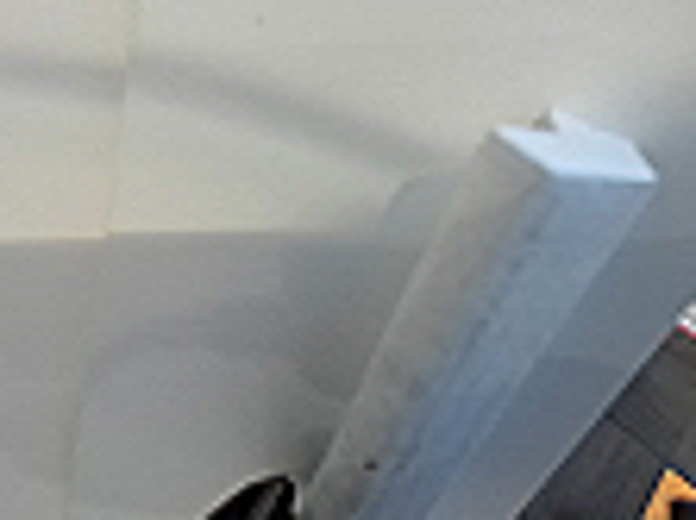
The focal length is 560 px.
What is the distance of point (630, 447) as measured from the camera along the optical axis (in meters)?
1.779

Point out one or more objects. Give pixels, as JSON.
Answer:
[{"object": "white door handle", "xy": [485, 322]}]

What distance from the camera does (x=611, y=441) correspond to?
1.769 metres

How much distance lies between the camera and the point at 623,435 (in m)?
1.827

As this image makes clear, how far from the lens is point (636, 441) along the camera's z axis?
1.814 m

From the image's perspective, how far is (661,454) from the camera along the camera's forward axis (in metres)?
1.814
